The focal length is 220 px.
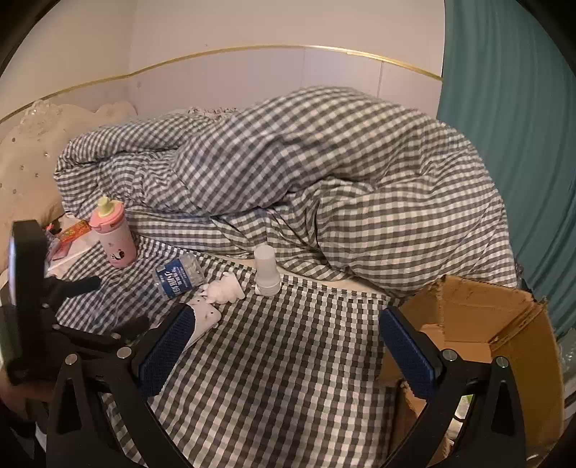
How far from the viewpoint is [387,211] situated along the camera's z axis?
1.042 feet

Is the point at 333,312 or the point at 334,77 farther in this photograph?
the point at 334,77

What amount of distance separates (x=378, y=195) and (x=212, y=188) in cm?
27.4

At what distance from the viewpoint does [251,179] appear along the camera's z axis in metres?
0.350

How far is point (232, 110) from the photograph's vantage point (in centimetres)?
83.9

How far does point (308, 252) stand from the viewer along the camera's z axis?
45.5 centimetres

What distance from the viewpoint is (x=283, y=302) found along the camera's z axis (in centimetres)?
37.8

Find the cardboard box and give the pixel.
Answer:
[482,324]

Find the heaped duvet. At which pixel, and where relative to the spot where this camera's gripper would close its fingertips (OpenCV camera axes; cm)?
(306, 173), offset (2.7, -14.2, 20.3)

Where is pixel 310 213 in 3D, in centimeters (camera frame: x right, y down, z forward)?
(3.6, -4.7, 36.5)

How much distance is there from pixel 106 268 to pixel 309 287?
0.475 m

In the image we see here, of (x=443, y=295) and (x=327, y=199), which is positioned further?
(x=327, y=199)

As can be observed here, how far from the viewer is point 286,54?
84.6 cm

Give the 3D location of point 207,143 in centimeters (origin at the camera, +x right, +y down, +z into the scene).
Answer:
(-13.2, -16.1, 32.4)

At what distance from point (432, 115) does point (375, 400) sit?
123.8cm

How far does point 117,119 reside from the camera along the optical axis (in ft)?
3.373

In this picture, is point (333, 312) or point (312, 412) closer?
point (312, 412)

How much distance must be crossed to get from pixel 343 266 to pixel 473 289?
22.4cm

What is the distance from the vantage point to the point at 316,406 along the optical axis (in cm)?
23.5
